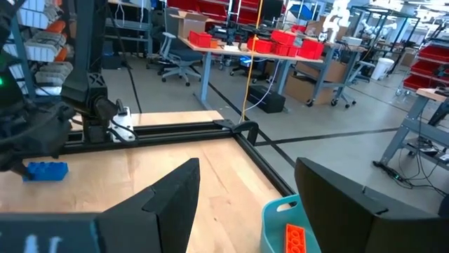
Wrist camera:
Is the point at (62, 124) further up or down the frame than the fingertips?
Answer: up
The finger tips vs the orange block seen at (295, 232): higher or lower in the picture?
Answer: higher
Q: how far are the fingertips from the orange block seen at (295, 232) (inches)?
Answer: 13
